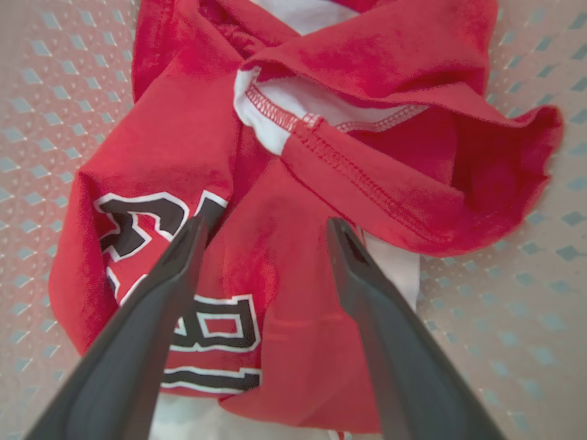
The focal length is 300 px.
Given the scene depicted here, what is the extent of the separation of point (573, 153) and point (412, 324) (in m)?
0.124

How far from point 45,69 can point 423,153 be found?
0.516 ft

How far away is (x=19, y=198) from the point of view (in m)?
0.103

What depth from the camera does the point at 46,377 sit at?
11.6 centimetres

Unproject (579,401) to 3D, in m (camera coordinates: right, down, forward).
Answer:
(0.102, 0.065, 0.113)

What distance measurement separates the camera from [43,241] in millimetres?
116

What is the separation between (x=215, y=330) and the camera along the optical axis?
121 millimetres

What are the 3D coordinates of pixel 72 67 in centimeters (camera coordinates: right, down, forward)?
(-9.2, -6.4, 11.1)

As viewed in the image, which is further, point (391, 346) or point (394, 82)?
point (394, 82)

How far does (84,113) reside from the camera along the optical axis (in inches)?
4.86

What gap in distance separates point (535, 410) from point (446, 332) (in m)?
0.055

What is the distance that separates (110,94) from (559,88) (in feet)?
0.692

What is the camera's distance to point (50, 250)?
121 millimetres

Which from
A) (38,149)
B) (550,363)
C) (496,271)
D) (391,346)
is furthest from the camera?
(496,271)

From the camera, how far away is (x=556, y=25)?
13.9 cm

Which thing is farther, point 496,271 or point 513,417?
point 496,271

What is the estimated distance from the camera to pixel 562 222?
13.5 cm
